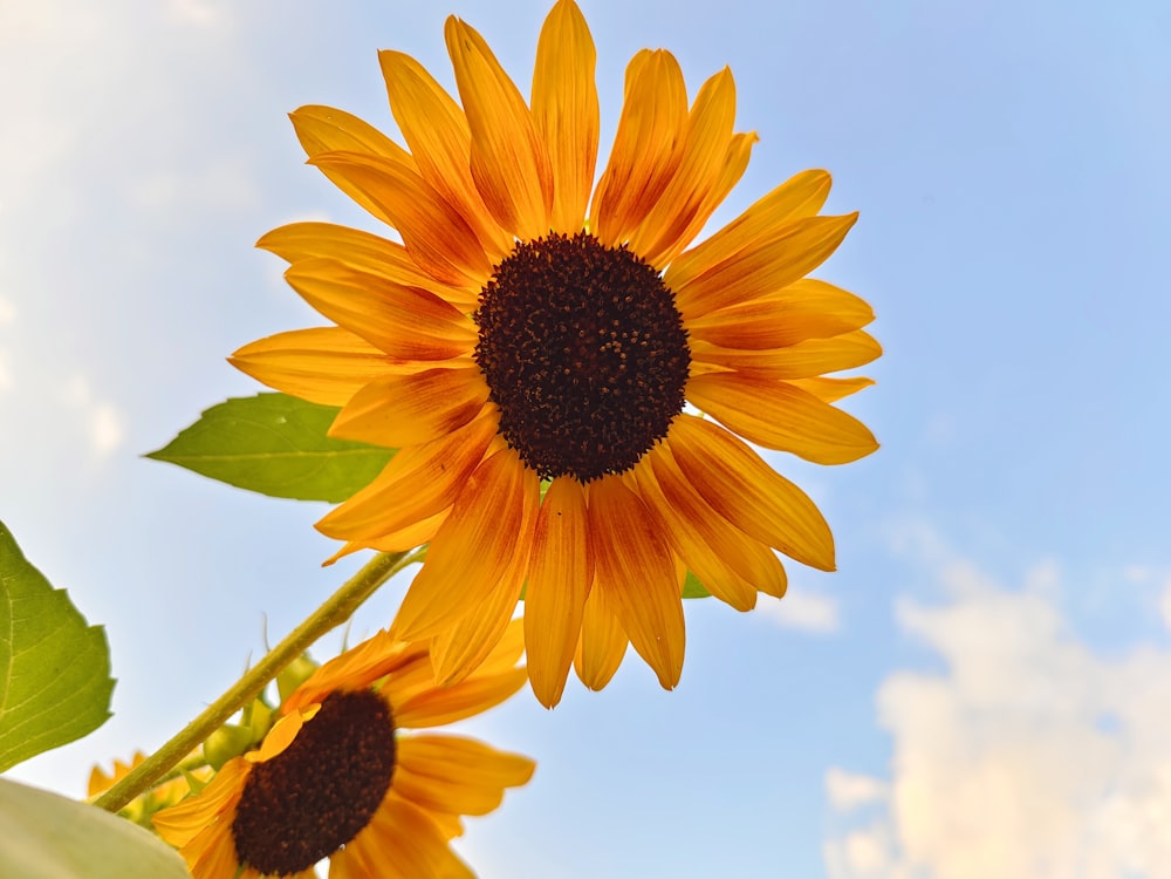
Before I do anything, I need to know how wide the flower disc florets at x=581, y=354 is. Use a full sentence.
Answer: A gripper closing on the flower disc florets at x=581, y=354 needs an opening of about 5.0cm.
Hey, how wide's the orange-streaked petal at x=557, y=587? Use a full sentence.
Answer: The orange-streaked petal at x=557, y=587 is approximately 1.4cm in width.
Next: overall length of the orange-streaked petal at x=557, y=587. Use a full sentence.
Answer: The length of the orange-streaked petal at x=557, y=587 is about 5.4cm.
depth from camera for the flower disc florets at x=581, y=354
Use a full sentence.
Answer: The camera's distance to the flower disc florets at x=581, y=354 comes out to 38.8cm.
